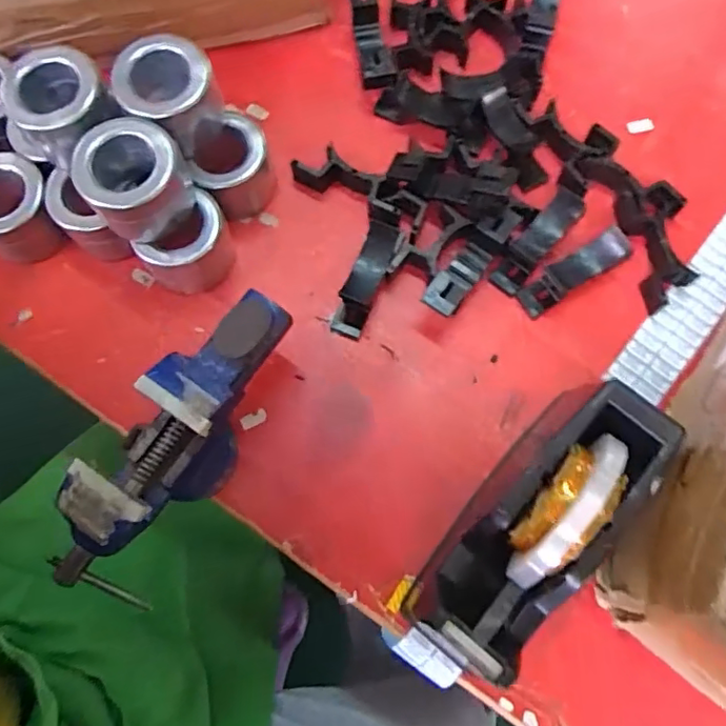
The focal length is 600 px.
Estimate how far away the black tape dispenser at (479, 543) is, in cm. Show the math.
Opposite edges: (637, 393), (444, 653)
True size ≈ 20.9 cm
Size in pixels = √((637 - 444)² + (653 - 393)²) = 324 px
Distance = focal length · true size / size in pixels = 600 · 20.9 / 324 = 38.7 cm
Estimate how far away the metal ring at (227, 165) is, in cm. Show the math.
Opposite edges: (232, 110), (232, 220)
True size ≈ 9.0 cm
Size in pixels = 220 - 110 = 110 px
Distance = focal length · true size / size in pixels = 600 · 9.0 / 110 = 49.1 cm
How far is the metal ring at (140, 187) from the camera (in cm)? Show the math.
Opposite edges: (88, 131), (169, 227)
True size ≈ 9.0 cm
Size in pixels = √((169 - 88)² + (227 - 131)²) = 126 px
Distance = focal length · true size / size in pixels = 600 · 9.0 / 126 = 42.9 cm
